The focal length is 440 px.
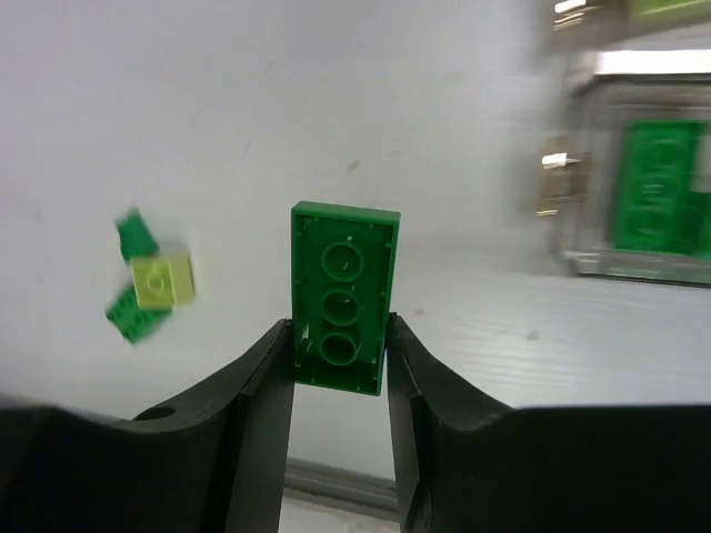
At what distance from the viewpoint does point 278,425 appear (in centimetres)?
11.1

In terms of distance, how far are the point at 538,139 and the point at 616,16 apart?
0.212 feet

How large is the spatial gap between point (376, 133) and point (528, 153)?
0.276 feet

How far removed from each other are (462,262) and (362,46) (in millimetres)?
134

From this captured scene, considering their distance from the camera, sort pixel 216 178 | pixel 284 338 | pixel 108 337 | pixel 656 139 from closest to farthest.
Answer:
pixel 284 338 → pixel 656 139 → pixel 216 178 → pixel 108 337

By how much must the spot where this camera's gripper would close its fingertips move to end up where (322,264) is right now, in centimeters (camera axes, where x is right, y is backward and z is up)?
(-0.5, 2.2, 2.1)

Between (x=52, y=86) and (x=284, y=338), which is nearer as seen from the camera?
(x=284, y=338)

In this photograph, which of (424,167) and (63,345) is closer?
(424,167)

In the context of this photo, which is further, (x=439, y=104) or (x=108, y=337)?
(x=108, y=337)

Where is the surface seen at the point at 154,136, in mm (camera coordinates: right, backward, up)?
(-134, -288, 88)

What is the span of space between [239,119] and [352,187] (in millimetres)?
83

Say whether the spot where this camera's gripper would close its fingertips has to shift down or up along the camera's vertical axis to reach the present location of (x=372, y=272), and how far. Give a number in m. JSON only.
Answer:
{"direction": "up", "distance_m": 0.018}

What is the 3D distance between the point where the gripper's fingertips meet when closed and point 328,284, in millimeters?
21

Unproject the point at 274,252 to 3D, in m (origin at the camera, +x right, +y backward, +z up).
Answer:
(-0.053, -0.284, 0.011)

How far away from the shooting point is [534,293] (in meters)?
0.25

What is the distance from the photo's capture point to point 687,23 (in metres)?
0.20

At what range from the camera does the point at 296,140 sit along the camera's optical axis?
264mm

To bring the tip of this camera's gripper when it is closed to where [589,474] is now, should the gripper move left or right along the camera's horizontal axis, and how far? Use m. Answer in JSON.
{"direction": "right", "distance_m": 0.022}

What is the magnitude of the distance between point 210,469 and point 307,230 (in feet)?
0.26

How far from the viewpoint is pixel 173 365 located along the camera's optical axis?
12.83 inches

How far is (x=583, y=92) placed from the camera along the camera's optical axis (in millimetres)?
220

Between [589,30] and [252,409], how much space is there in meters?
0.23

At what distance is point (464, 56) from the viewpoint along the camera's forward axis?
231 mm

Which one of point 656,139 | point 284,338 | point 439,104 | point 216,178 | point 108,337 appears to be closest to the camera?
point 284,338

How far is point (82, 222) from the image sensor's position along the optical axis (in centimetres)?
31.9

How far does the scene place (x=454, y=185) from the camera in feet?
0.81

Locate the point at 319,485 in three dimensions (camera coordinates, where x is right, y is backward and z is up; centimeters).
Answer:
(-2.7, -31.3, -15.5)
